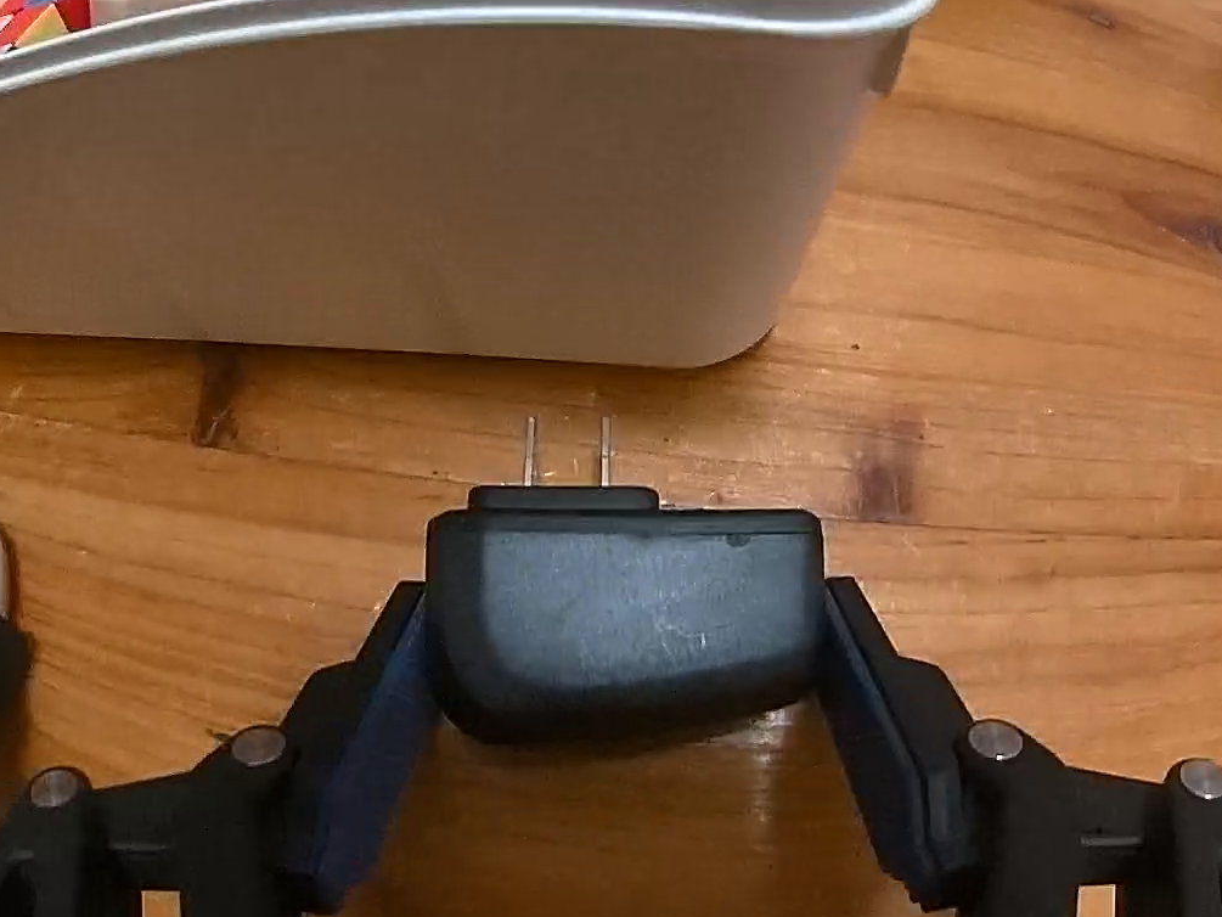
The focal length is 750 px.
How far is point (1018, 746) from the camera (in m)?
0.070
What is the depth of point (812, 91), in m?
0.074
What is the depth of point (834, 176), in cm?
9.7
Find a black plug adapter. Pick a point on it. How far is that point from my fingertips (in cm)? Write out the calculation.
Where the fingertips would meet: at (635, 607), depth: about 12.9 cm
Black plug adapter: at (580, 608), depth: about 9.7 cm
Forward = object depth - fingertip depth = 9.7 - 12.9 = -3.2 cm
Right of the fingertips: about -0.8 cm
Down from the fingertips: about -0.9 cm
Total distance = sqrt(forward^2 + right^2 + down^2) = sqrt((-3.2)^2 + (-0.8)^2 + (-0.9)^2) = 3.4 cm
